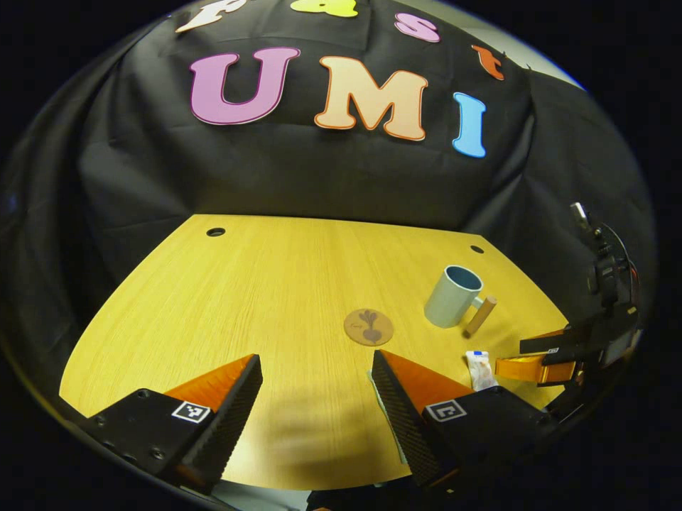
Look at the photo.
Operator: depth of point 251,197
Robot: 64.6 centimetres
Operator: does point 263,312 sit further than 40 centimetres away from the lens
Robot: nope
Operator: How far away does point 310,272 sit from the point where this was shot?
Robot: 45.8 centimetres
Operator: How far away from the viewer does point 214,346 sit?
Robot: 25.5 centimetres
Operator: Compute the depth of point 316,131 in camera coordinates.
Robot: 56.0 centimetres
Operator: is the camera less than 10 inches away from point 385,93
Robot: nope
